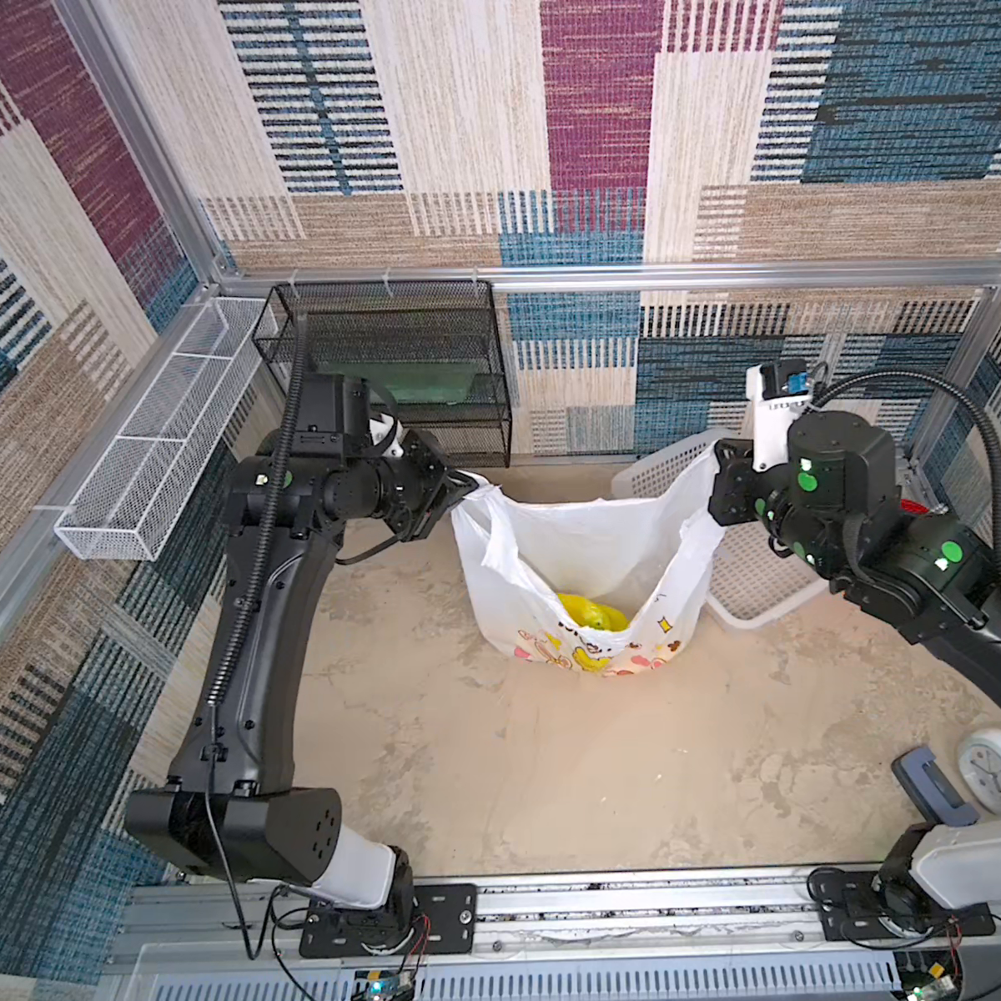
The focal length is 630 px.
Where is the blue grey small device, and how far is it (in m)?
(910, 763), 0.840 m
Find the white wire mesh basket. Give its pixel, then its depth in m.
(125, 508), 0.713 m
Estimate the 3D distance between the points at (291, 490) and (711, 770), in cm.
65.5
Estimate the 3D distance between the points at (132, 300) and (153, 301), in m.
0.045
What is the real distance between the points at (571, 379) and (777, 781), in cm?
72.8
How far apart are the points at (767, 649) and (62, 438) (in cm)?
93.7
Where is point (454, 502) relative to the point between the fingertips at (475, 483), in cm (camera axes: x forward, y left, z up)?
-5.3, 1.2, -2.3
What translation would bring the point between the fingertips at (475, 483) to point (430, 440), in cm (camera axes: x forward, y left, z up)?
-8.5, 2.9, 3.8
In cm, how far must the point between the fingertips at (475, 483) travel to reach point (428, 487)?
10.3
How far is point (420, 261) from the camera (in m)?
0.952
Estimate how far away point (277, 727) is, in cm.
43.1
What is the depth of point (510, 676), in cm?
95.6
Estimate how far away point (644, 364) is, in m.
1.121
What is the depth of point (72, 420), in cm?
70.1
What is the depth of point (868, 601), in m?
0.447
